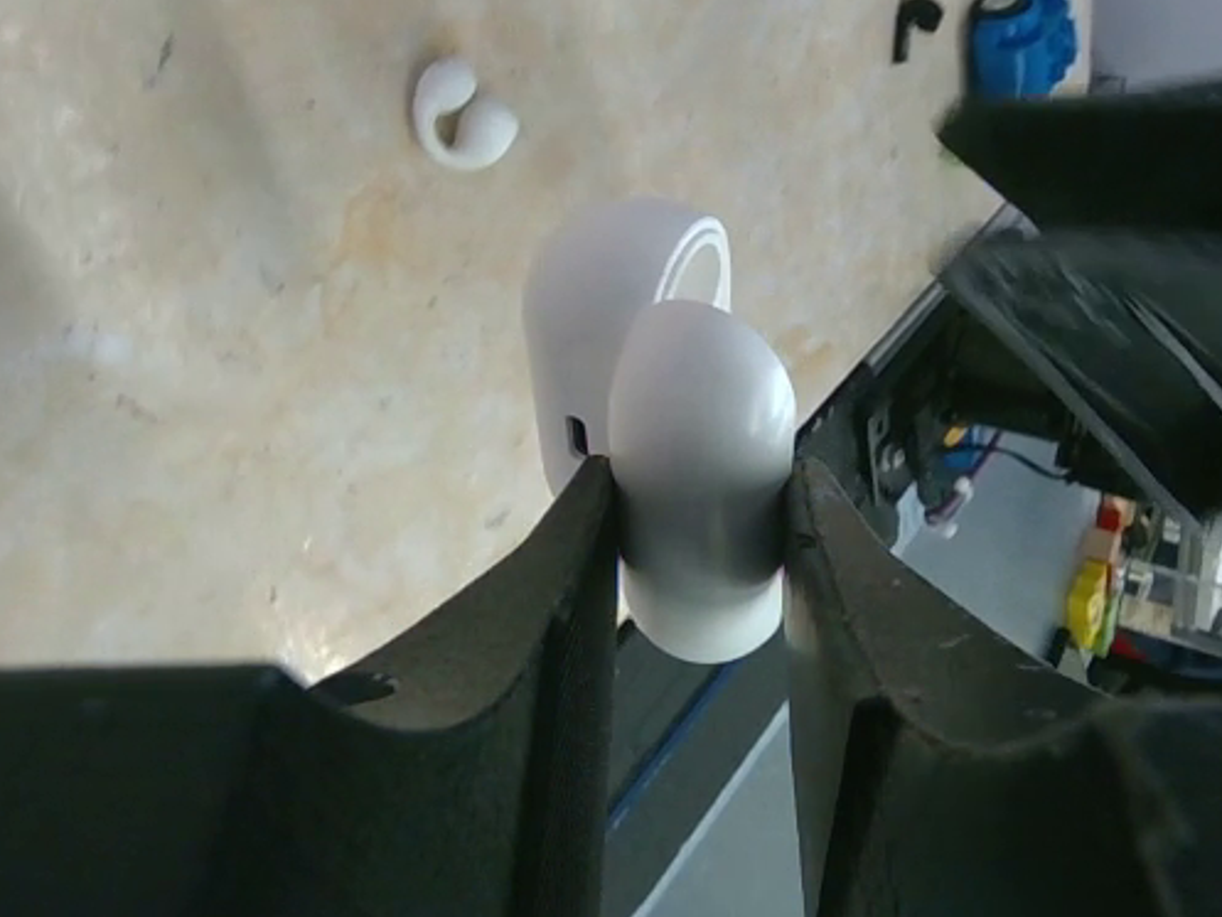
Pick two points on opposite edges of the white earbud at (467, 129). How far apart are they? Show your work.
True size ≈ 2.6 cm
Opposite edges: (419, 81), (497, 159)
Apparent size = √((497 - 419)² + (159 - 81)²) = 110 px
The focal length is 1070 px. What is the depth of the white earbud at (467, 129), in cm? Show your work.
Distance = focal length × true size / apparent size = 1070 × 2.6 / 110 = 25.3 cm
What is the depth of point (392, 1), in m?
0.247
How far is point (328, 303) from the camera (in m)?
0.250
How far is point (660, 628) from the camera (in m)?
0.145
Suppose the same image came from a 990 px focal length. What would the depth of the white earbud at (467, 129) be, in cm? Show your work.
Distance = focal length × true size / apparent size = 990 × 2.6 / 110 = 23.4 cm
